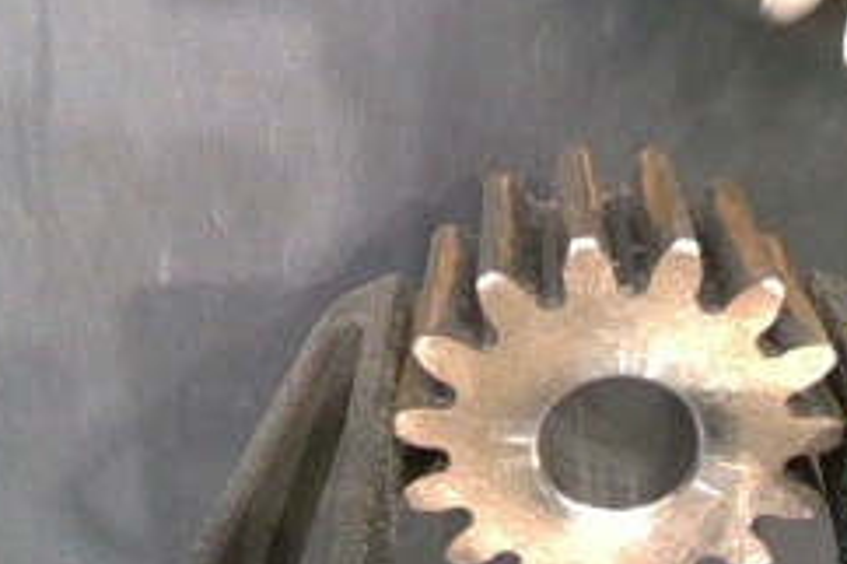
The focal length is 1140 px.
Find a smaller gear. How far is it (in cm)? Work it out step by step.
Position in the image: (603, 453)
Edges: (409, 343), (842, 426)
Span in the image = √((842 − 409)² + (426 − 343)²) = 441 px
Actual span ≈ 4.0 cm
Depth = focal length × actual span / span in the image = 1140 × 4.0 / 441 = 10.3 cm
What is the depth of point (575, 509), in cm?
11.0
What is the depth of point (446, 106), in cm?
13.8
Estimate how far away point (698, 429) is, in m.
0.105
